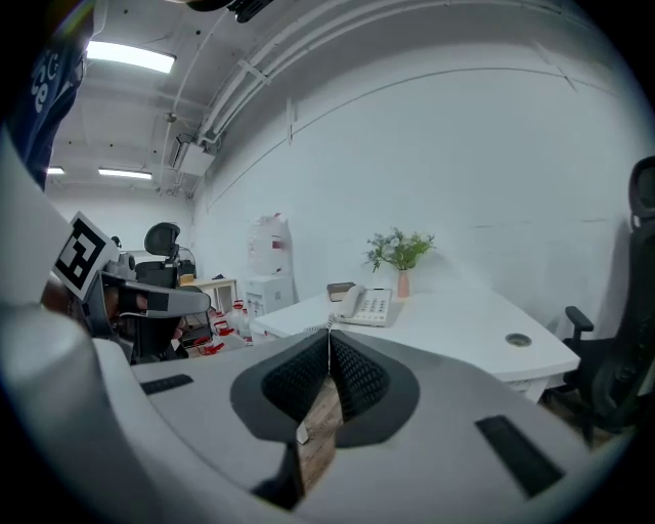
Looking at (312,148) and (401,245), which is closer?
(401,245)

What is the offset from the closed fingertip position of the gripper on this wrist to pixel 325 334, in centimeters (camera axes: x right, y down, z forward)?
(0.6, 0.0, -0.7)

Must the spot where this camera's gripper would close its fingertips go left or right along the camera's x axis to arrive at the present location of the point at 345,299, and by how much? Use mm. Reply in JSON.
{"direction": "right", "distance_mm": 68}

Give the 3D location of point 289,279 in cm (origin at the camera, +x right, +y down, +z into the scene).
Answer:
(-31.5, 19.0, 124.2)

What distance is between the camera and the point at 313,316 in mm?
547

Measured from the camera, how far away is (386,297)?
53.1 centimetres

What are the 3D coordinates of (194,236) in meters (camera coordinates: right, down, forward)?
(-3.813, -0.571, 3.641)

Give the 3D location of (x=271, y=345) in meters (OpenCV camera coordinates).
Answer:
(-0.034, 0.053, 0.083)

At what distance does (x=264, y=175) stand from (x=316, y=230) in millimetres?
1013

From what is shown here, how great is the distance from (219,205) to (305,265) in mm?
2336

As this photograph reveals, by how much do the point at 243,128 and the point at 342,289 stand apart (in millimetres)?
2907

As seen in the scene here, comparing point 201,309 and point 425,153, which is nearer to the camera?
point 201,309

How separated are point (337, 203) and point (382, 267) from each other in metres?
0.514

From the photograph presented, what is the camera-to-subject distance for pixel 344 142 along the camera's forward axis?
0.958 metres

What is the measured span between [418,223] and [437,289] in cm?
35.3

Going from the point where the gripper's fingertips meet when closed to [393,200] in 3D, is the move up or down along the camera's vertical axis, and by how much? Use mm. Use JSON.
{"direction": "up", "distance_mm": 371}

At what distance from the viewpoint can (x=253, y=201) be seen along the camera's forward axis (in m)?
1.651

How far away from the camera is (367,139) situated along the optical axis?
2.816ft

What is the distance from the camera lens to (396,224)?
31.49 inches

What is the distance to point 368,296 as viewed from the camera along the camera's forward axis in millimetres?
559

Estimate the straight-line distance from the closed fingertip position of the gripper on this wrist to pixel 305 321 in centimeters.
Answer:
43.6

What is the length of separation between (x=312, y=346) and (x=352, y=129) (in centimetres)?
128.5

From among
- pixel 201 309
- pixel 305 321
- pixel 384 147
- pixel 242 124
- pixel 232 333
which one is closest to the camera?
pixel 201 309

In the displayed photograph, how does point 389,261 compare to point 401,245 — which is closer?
point 401,245

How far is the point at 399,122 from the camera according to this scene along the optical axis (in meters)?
0.729

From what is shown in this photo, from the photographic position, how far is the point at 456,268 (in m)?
0.632

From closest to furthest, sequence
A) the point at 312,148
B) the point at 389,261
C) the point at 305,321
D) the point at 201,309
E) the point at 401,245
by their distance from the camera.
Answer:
the point at 201,309 < the point at 305,321 < the point at 401,245 < the point at 389,261 < the point at 312,148
